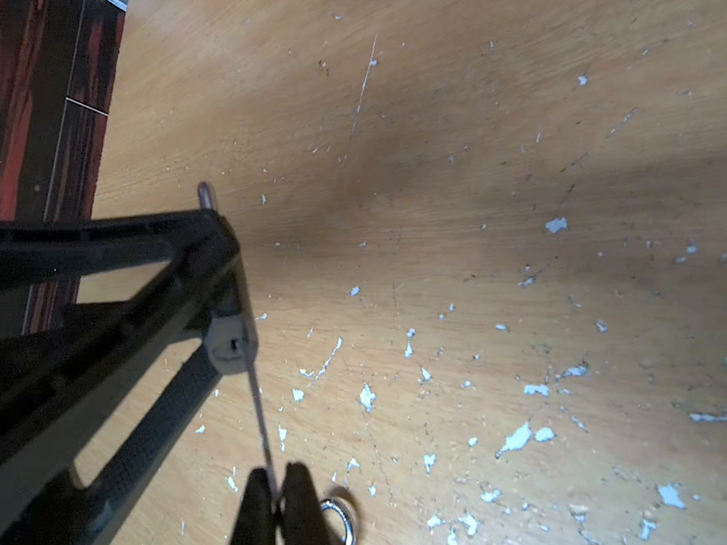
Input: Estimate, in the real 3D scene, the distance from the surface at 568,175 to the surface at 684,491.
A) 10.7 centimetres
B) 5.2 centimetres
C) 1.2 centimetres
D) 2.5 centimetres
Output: A
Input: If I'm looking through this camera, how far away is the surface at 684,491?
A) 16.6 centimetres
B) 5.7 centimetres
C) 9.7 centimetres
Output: A
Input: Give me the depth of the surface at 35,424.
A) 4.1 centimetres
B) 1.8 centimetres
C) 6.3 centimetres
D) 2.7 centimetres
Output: C
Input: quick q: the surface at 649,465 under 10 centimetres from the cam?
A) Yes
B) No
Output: B
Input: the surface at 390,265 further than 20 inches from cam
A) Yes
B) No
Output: B
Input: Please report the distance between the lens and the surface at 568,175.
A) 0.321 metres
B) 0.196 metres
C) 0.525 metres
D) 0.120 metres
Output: B
